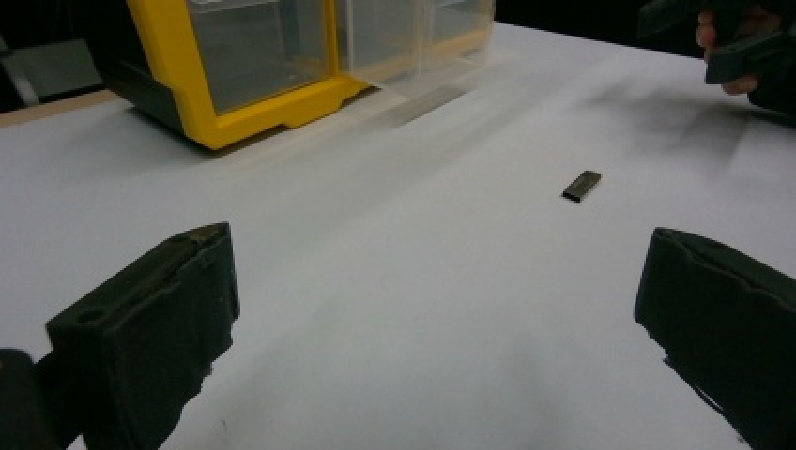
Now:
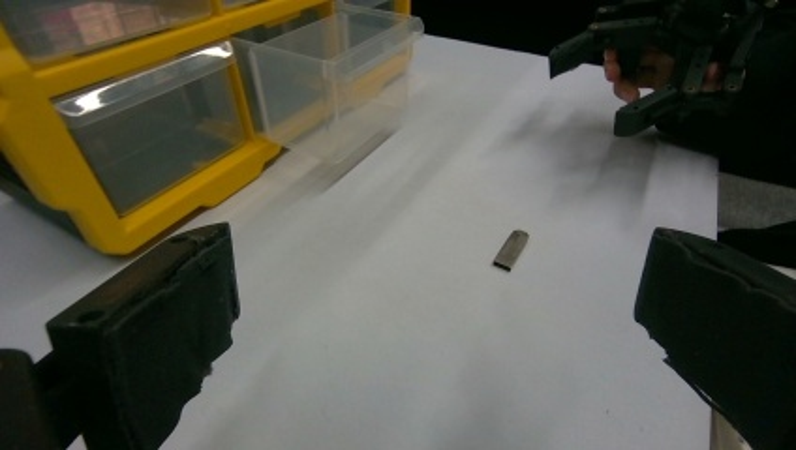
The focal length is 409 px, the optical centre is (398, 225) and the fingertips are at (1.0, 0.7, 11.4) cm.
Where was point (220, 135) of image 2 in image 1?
[306, 71]
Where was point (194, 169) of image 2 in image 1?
[280, 91]
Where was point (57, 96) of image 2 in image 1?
out of view
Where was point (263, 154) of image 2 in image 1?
[344, 90]
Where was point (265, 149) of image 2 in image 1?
[347, 84]
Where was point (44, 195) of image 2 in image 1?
[159, 71]
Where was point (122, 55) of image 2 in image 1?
out of view
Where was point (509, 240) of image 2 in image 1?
[581, 177]
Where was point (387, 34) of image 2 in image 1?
out of view
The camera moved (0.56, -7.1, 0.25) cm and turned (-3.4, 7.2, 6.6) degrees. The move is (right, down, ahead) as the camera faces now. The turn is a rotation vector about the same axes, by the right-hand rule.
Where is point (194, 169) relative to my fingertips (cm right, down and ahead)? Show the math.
Match in image 1: (280, 91)
Lens distortion: small
With the camera's turn undone = (280, 91) rotated by (3.4, -7.2, -6.6) degrees = (201, 75)
Parallax in y = 75 - 169 = -94 px
Pixels from centre = 75 - 225 = -150 px
Depth = (focal length × move down - pixels from centre × move ahead) / parallax = (409 × (-7.1) - (-150) × 0.25) / (-94) = (-2903.9 - (-37.5)) / (-94) = -2866.4 / (-94) = 30.5 cm
Right of the camera = (x - centre x) × depth / focal length = (194 - 398) × 30.5 / 409 = -15.2 cm
Down from the camera = (y - centre y) × depth / focal length = (169 - 225) × 30.5 / 409 = -4.2 cm
From the fingertips = (right, down, depth) - fingertips = (-15.2, -4.2, 30.5) - (1.0, 0.7, 11.4) = (-16.2, -4.9, 19.1) cm
Is that point where the fingertips would close? no
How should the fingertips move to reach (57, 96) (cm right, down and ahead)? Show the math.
Match in image 1: out of view, so can't triangulate
Depth ≈ 20.3 cm
Right of the camera ≈ -17.1 cm
Down from the camera ≈ -6.5 cm
From the fingertips = (right, down, depth) - fingertips = (-17.1, -6.5, 20.3) - (1.0, 0.7, 11.4) = (-18.1, -7.2, 8.9) cm
Is that point where the fingertips would close? no
